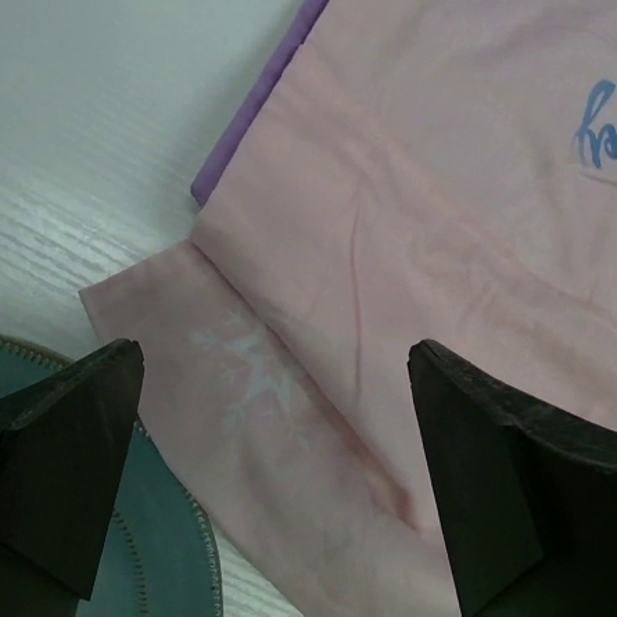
The distance separating the plate at (x=158, y=571) from the fingertips is 11 centimetres.
Compared with the jaws, the cloth at (x=484, y=162) is off to the right.
